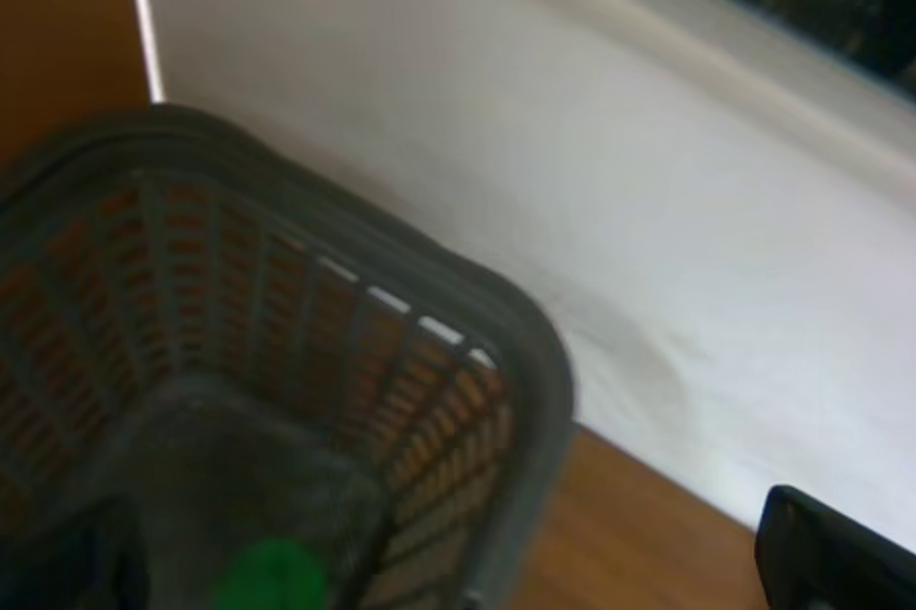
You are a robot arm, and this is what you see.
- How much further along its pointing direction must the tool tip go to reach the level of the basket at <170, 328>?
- The basket at <170, 328> is 342 mm ahead.
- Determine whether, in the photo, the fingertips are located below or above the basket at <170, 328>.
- In the photo, the fingertips are below the basket at <170, 328>.
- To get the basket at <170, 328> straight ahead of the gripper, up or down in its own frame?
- It's down in the gripper's frame.
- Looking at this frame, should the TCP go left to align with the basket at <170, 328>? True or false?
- true
